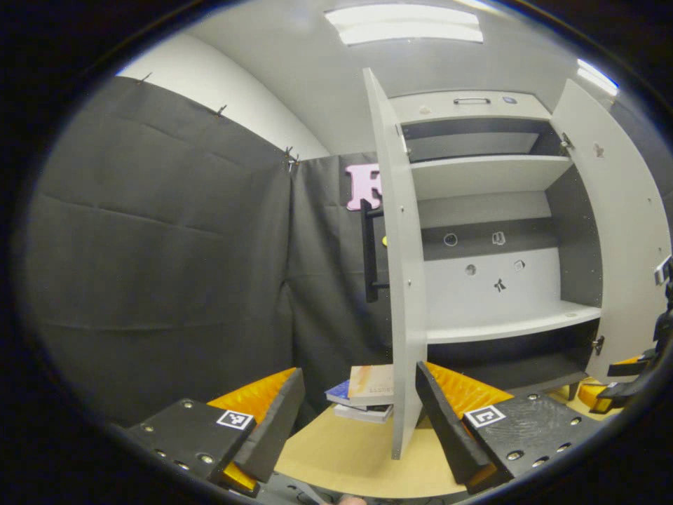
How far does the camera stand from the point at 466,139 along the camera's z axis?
555 millimetres

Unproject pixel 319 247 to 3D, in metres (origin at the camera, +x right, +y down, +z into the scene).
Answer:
(-0.090, -0.031, 1.161)

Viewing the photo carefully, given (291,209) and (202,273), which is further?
(291,209)

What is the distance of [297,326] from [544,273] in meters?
1.190

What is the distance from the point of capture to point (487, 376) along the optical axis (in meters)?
0.480

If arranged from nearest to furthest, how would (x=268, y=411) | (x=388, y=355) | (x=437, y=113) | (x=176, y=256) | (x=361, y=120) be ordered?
(x=268, y=411) → (x=437, y=113) → (x=176, y=256) → (x=388, y=355) → (x=361, y=120)

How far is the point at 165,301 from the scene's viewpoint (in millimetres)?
621

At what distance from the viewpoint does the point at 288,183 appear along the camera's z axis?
1.338m

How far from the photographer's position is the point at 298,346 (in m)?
1.138

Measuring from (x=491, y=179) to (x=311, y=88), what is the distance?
2108mm

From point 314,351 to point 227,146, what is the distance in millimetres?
1313

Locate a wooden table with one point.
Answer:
(352,463)

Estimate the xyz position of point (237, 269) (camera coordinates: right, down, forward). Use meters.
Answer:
(-0.446, 0.085, 0.932)

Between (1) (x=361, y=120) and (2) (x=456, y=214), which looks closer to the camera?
(2) (x=456, y=214)

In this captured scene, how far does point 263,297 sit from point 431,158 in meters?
1.012

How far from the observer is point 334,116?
6.999 feet

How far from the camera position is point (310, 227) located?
3.904 feet

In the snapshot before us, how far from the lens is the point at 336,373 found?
1070 millimetres
